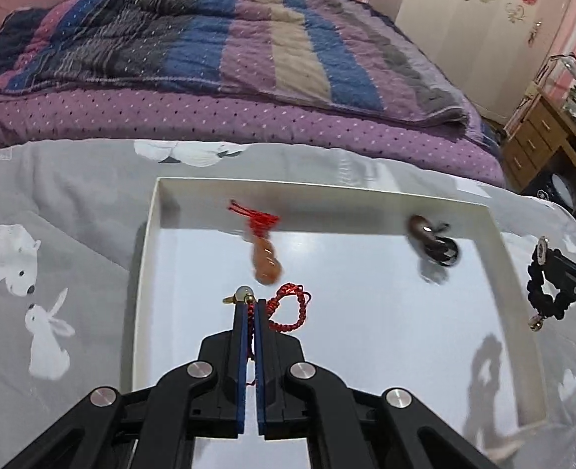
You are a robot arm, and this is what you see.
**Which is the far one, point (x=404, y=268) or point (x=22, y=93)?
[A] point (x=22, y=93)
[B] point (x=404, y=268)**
A

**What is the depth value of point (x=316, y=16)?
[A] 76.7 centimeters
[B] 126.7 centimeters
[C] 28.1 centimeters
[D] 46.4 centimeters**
B

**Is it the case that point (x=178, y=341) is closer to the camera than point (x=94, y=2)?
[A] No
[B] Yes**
B

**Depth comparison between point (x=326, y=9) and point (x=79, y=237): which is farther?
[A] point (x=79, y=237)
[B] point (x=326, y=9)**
B

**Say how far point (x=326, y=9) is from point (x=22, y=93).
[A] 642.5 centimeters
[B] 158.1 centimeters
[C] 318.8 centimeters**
B

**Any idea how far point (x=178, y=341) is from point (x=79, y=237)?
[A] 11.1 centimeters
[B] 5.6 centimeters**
A

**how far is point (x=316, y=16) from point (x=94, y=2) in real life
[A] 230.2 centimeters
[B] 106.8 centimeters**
B

